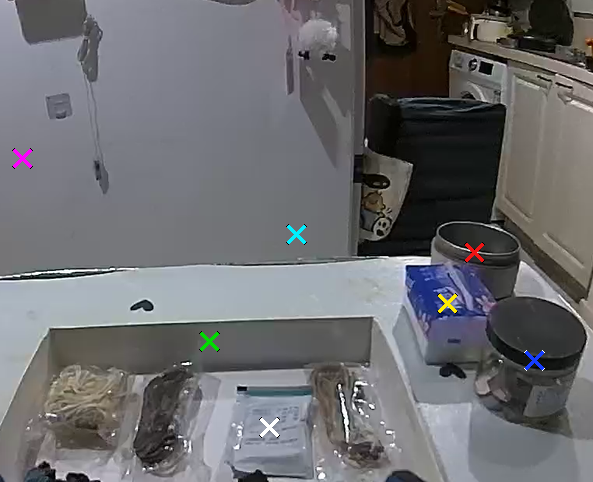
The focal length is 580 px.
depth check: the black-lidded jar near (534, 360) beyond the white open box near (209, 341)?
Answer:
no
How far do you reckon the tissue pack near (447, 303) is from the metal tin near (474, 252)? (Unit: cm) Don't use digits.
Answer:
twelve centimetres
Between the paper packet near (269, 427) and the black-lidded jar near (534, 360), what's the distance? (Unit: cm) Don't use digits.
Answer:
twenty-four centimetres
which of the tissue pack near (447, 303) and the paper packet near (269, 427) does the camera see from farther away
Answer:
the tissue pack
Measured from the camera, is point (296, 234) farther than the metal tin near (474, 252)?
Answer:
yes
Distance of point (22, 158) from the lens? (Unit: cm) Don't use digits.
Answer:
one hundred twenty-six centimetres
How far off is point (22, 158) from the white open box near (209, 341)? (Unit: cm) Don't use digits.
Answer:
ninety-six centimetres
